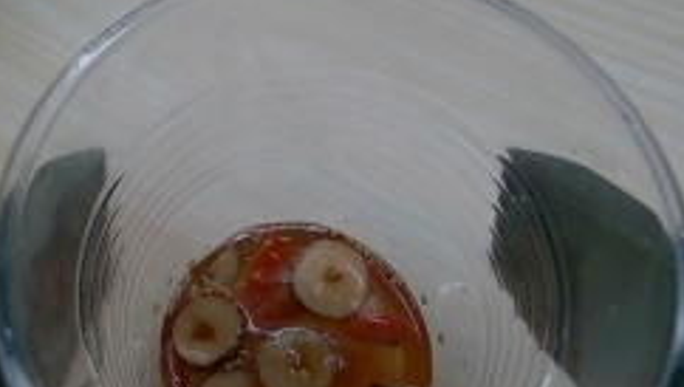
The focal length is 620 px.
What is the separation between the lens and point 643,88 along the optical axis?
0.672 ft

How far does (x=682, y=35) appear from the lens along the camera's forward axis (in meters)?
0.22

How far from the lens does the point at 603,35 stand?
0.21 metres

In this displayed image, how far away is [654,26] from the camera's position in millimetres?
219

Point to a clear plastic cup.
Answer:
[329,91]

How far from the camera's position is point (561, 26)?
21.2cm

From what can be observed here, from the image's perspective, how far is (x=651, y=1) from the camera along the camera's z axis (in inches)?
8.83

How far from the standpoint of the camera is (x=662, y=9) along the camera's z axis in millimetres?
223

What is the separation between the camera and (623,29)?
0.22 metres
